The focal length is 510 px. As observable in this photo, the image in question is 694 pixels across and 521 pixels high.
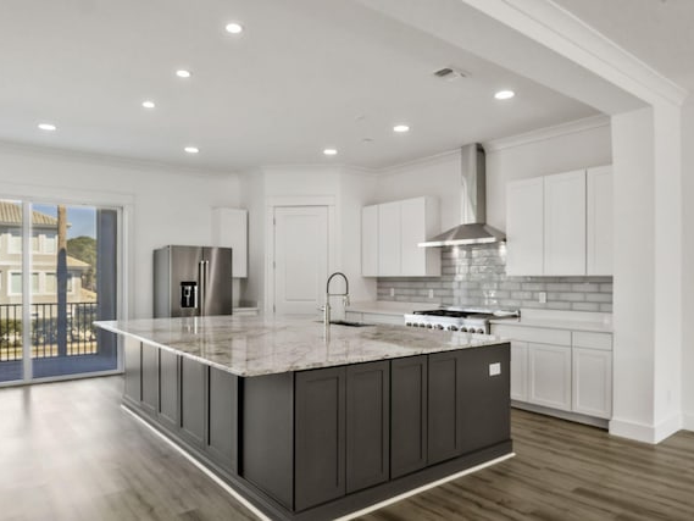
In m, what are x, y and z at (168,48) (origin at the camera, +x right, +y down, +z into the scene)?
(-1.15, -1.37, 3.31)

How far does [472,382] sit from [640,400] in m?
1.51

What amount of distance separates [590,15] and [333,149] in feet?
11.6

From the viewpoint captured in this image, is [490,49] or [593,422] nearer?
[490,49]

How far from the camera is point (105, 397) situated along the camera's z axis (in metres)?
5.40

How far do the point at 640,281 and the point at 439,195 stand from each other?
283 cm

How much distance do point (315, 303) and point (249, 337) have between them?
3304mm

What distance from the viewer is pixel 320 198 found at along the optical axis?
688 centimetres

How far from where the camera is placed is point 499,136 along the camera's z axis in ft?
17.8

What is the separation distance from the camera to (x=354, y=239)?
6.99 meters

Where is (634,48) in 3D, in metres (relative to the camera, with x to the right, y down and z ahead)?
(1.85, -1.36, 3.31)

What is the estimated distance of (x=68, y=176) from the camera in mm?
6285

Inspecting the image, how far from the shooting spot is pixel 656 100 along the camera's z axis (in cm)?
394

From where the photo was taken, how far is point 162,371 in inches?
164

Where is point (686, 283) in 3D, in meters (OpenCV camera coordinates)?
(2.77, 0.19, 4.21)

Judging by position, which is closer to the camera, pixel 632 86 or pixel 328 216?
pixel 632 86

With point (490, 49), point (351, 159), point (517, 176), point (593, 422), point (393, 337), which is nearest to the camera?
point (490, 49)

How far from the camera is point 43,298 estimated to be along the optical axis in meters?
6.21

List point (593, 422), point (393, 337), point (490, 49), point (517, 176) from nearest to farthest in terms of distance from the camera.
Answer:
point (490, 49)
point (393, 337)
point (593, 422)
point (517, 176)

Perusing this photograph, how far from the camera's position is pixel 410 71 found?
3707 millimetres

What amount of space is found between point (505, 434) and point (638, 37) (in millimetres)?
2743

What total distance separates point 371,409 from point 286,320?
198 cm
